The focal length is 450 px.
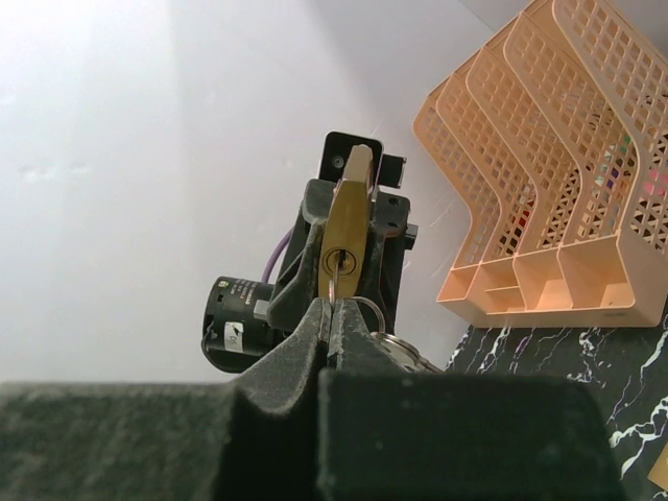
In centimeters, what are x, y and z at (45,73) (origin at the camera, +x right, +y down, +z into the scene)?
(-42.9, -26.3, 69.4)

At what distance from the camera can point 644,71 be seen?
0.528 metres

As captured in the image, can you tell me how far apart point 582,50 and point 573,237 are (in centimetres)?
22.6

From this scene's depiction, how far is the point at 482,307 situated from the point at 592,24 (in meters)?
0.396

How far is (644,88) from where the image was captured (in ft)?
1.689

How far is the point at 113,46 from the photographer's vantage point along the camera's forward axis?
70.8 centimetres

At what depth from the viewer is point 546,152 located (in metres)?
0.673

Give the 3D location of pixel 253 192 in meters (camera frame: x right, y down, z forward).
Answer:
(-0.132, -0.095, 0.757)

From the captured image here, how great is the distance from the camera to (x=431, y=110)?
79.5 cm

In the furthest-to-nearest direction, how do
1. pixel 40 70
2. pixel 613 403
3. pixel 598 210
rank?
1. pixel 40 70
2. pixel 598 210
3. pixel 613 403

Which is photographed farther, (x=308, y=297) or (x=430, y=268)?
(x=430, y=268)

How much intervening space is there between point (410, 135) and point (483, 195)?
17.2cm

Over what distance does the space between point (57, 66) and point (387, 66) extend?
1.700 ft

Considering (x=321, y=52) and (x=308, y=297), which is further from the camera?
(x=321, y=52)

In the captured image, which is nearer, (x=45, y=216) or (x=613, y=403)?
(x=613, y=403)

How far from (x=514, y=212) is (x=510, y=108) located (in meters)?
0.170

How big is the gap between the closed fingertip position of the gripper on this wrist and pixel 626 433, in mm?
435

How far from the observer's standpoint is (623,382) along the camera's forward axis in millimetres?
462

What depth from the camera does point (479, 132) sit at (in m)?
0.728

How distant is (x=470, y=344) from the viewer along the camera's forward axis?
749mm

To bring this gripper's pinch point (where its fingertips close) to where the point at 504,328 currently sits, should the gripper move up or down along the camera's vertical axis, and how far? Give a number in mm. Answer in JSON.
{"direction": "down", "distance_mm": 102}

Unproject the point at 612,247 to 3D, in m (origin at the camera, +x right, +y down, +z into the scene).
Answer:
(0.310, -0.003, 0.485)

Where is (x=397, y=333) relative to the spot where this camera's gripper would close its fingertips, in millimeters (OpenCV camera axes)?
(115, 131, 665)

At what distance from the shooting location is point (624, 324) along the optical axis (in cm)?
49.3

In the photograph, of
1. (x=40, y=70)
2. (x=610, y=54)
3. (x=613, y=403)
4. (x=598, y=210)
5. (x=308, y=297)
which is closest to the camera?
(x=308, y=297)

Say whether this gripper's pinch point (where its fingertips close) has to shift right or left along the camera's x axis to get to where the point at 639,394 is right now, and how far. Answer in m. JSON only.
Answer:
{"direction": "right", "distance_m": 0.311}

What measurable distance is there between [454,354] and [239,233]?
0.420 metres
